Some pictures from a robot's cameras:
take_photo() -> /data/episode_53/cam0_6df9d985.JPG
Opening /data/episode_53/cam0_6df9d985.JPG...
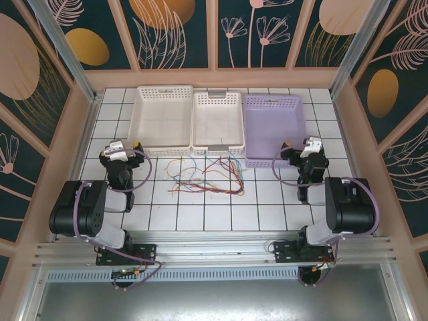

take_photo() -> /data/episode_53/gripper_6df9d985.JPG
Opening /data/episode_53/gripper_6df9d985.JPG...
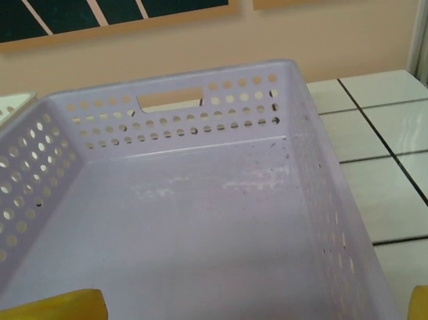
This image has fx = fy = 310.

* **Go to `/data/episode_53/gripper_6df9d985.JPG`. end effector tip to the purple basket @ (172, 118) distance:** 27.4 cm
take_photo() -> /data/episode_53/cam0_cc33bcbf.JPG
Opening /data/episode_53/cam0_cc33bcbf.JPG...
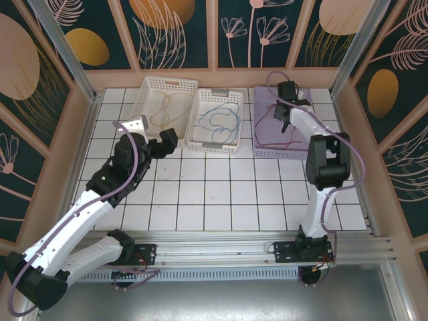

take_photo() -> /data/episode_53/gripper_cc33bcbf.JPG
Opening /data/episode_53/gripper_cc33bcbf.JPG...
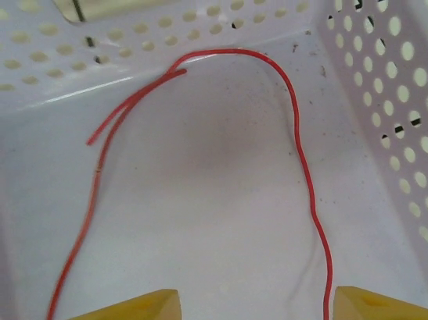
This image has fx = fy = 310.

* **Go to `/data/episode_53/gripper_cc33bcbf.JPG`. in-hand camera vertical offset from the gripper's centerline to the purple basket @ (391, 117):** up: 3.1 cm
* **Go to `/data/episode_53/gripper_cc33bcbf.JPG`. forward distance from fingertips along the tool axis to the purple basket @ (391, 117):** 11.0 cm
